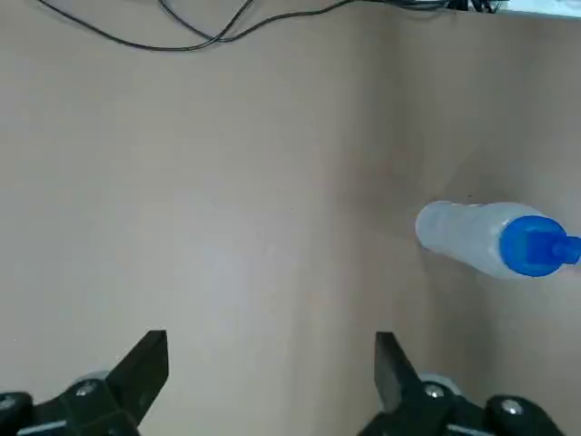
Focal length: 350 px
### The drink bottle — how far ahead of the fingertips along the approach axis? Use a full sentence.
The drink bottle lies ahead of the gripper tips, along the gripper axis, by 236 millimeters.

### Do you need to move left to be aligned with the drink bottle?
no

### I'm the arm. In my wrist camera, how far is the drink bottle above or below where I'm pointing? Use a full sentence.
Viewed through the wrist-mounted camera, the drink bottle is displaced vertically from the gripper's boresight by 2 millimeters up.

